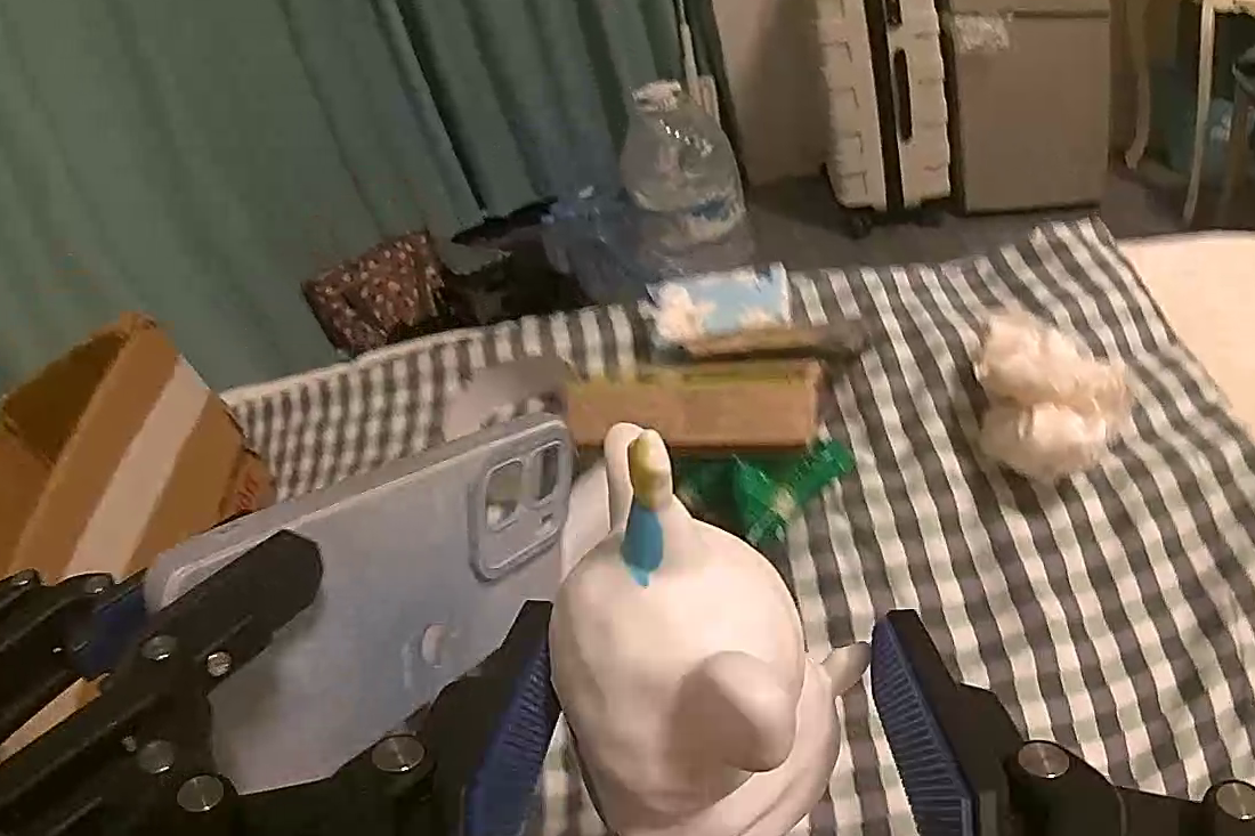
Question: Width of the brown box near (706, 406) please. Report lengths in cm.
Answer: About 3.3 cm.

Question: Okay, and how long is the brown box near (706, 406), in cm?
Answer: Around 9.7 cm long.

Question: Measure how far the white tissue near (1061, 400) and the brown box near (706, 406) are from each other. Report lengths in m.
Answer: Around 0.137 m, point to point.

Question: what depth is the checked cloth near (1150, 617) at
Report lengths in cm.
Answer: That's 22.1 cm.

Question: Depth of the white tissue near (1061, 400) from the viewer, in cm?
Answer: Depth: 24.9 cm.

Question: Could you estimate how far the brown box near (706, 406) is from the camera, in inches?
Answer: I'd estimate 10.4 in.

